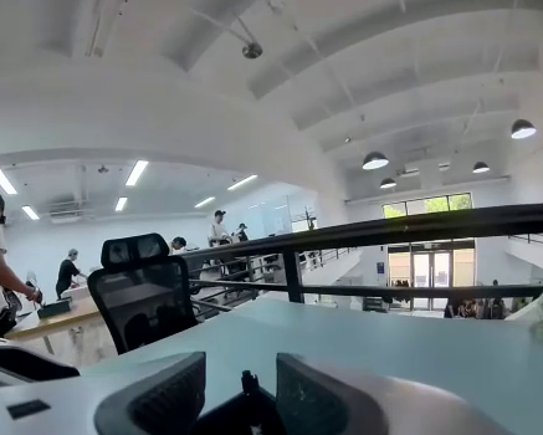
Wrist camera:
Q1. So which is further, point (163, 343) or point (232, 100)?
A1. point (232, 100)

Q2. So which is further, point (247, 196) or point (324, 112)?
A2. point (247, 196)

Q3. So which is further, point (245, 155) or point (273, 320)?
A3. point (245, 155)

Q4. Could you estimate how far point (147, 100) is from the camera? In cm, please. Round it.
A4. 195 centimeters

